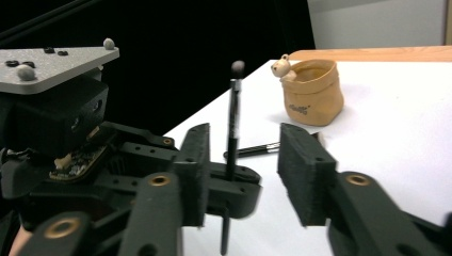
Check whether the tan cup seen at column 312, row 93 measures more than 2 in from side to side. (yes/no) Yes
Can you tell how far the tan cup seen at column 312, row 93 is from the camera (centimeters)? About 30.7 cm
